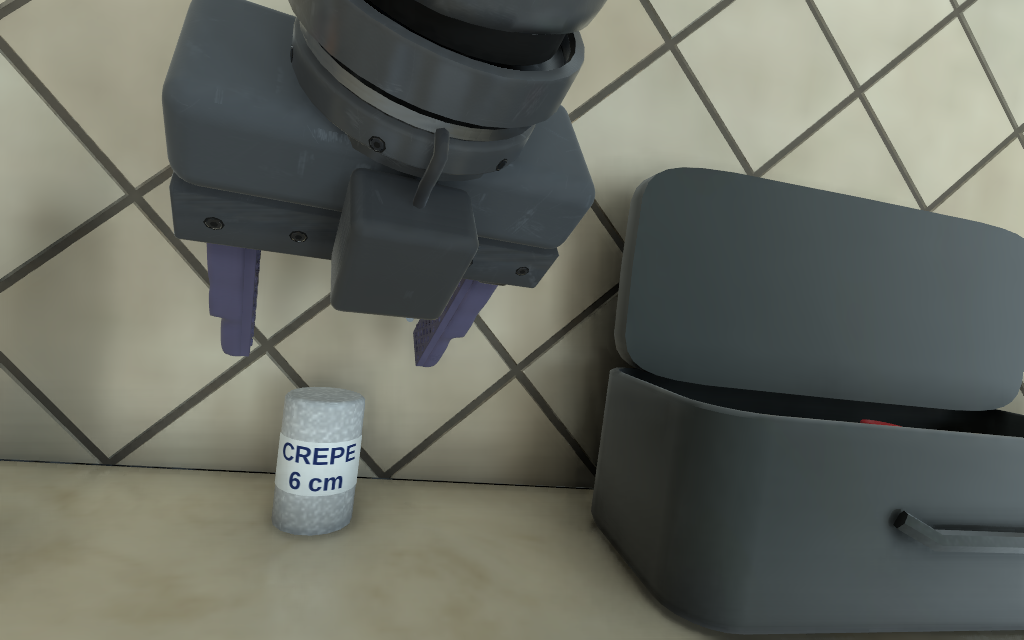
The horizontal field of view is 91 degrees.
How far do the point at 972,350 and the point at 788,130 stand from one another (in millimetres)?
177

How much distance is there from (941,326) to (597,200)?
0.715 ft

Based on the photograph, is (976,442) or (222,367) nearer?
(976,442)

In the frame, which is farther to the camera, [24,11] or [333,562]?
[24,11]

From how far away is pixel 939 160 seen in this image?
36.9 centimetres

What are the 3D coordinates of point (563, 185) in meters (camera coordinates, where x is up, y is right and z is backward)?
(0.039, 0.015, -0.146)

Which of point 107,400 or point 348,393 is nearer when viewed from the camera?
point 348,393

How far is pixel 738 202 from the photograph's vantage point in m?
0.27

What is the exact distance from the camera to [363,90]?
10.8 cm

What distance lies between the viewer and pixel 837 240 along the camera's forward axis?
0.937 feet

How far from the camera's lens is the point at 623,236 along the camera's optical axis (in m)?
0.32

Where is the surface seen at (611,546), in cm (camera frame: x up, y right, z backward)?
(-11.3, 4.9, -25.3)

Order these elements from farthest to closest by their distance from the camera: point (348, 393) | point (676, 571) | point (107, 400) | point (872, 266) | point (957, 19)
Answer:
point (957, 19)
point (872, 266)
point (107, 400)
point (348, 393)
point (676, 571)

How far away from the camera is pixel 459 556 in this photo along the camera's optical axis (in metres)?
0.22

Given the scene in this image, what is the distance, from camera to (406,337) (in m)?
0.30

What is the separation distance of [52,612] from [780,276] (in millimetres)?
335

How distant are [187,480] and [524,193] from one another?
244 mm

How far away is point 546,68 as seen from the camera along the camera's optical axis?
0.403 feet

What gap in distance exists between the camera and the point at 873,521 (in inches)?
7.77

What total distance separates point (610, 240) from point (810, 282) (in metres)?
0.12

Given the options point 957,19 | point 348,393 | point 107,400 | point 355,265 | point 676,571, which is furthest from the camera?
point 957,19

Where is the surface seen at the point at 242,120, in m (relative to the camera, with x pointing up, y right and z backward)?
(0.044, -0.059, -0.111)

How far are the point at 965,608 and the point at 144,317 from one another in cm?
40.6
